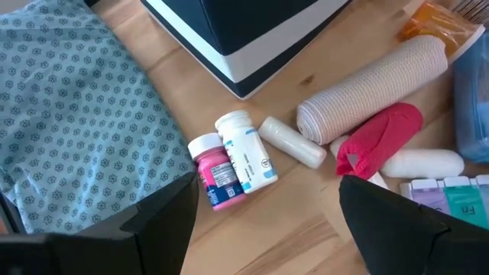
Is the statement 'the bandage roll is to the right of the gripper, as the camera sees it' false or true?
true
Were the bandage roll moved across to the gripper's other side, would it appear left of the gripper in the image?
yes
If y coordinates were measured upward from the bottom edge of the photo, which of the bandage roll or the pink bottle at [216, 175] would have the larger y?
the bandage roll
